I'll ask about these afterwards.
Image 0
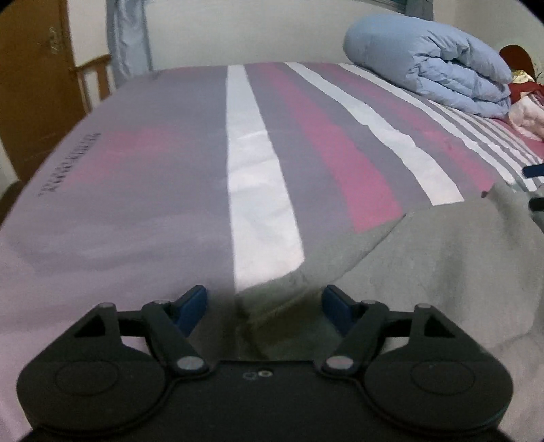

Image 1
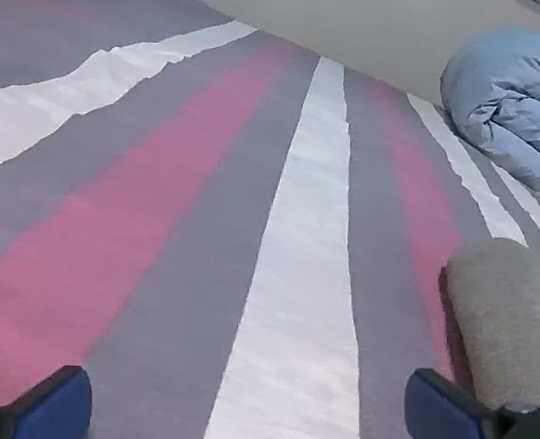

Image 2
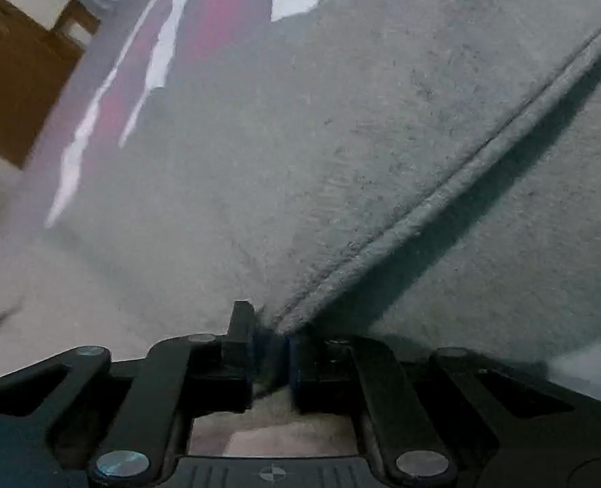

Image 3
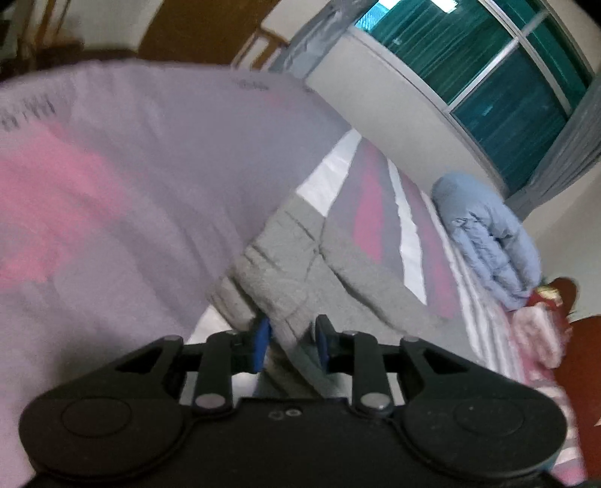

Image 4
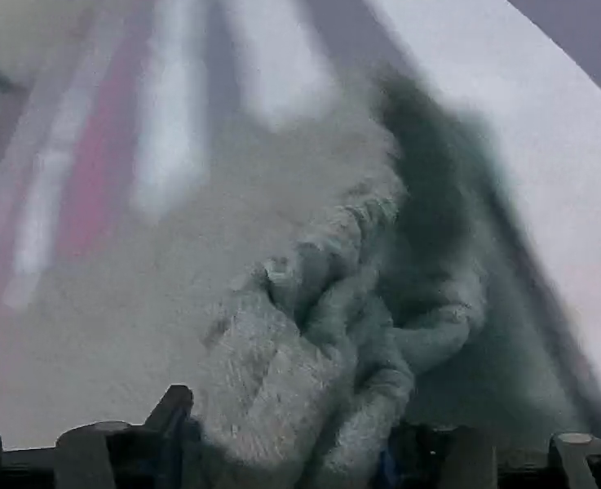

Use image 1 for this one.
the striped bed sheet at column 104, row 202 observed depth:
30 cm
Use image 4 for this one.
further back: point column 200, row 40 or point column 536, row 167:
point column 200, row 40
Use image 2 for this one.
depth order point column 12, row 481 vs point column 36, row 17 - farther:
point column 36, row 17
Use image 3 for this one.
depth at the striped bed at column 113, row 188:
16 cm
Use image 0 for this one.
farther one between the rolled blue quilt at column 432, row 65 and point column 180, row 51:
point column 180, row 51
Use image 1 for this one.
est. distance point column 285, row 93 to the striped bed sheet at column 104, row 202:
46 cm
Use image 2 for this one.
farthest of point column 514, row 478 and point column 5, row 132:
point column 5, row 132
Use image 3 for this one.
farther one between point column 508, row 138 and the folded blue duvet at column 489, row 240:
point column 508, row 138
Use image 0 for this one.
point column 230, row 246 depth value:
19 cm
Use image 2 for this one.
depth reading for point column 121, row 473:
6 cm
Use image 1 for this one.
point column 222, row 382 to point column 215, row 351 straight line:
2 cm
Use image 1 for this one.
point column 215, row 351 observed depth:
23 cm
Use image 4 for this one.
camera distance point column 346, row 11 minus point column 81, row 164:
-21 cm
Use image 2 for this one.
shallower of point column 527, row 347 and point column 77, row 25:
point column 527, row 347
